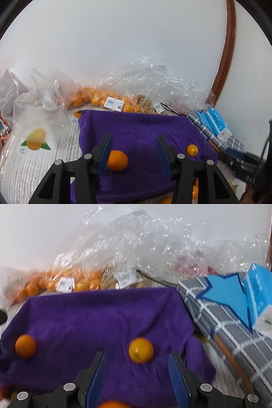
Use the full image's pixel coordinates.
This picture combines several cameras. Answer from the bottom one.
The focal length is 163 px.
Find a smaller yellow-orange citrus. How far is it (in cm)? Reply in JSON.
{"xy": [140, 349], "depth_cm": 20.3}
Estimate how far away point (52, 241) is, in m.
0.40
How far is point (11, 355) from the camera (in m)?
0.22
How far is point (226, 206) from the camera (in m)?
0.33
